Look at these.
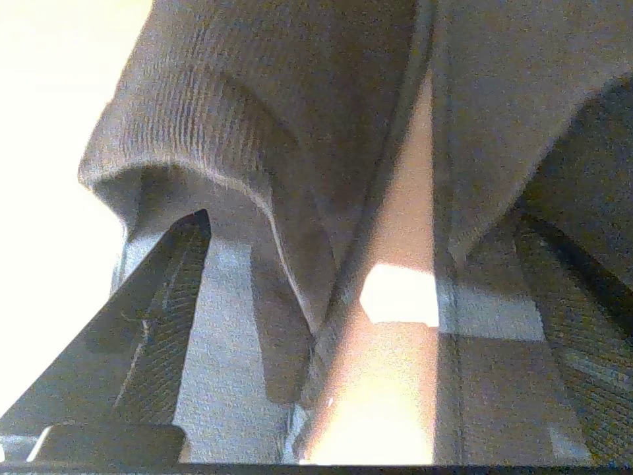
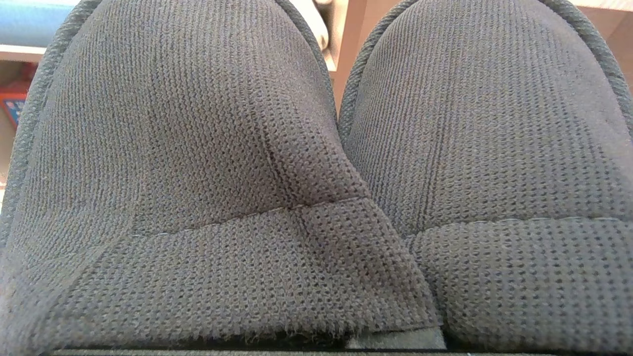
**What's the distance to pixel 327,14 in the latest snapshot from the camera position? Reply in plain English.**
That's 26.4 inches.

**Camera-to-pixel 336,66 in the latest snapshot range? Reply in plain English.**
I'd say 26.6 inches.

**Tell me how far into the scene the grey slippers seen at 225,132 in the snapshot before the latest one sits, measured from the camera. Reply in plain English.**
Roughly 3.8 inches.

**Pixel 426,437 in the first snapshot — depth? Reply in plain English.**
About 5.4 inches.

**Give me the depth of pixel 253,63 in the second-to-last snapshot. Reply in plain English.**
I'd estimate 4.1 inches.

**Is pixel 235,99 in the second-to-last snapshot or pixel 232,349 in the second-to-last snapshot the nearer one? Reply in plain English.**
Pixel 235,99 in the second-to-last snapshot, I think.

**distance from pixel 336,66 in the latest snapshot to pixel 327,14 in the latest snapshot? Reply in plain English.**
Approximately 4.3 inches.

